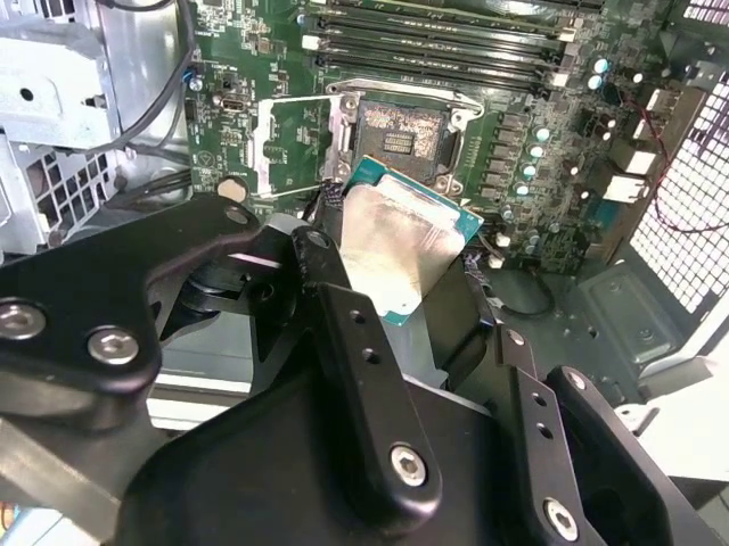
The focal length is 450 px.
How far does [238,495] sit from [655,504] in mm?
75

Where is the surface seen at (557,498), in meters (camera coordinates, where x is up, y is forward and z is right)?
(-0.035, 0.069, 0.030)

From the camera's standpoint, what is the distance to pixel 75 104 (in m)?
0.21

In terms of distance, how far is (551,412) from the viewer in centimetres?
9.1

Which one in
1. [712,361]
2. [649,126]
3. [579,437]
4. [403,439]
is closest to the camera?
[403,439]

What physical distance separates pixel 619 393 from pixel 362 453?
24.1cm

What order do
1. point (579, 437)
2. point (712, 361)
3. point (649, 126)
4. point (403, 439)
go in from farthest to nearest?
point (649, 126), point (712, 361), point (579, 437), point (403, 439)

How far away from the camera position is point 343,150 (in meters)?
0.30

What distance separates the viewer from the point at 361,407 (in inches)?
2.62

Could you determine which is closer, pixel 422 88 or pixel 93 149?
pixel 93 149

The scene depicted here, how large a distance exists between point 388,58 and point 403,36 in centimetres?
1.5

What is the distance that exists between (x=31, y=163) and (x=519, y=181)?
0.994ft

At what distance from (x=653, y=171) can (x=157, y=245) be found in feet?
1.00

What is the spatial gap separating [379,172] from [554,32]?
0.19 meters

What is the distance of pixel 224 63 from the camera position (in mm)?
280

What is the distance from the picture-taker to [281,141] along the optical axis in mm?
308

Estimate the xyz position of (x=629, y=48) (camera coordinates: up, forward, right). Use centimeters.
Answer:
(13.4, 26.9, 16.1)

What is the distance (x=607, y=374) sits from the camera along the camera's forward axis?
267 millimetres

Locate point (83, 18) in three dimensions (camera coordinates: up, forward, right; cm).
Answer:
(15.5, 27.4, -17.1)

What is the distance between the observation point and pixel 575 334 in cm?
30.3

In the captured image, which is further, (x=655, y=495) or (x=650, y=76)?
(x=650, y=76)

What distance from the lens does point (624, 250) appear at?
308mm

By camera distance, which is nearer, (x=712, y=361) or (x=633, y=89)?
(x=712, y=361)
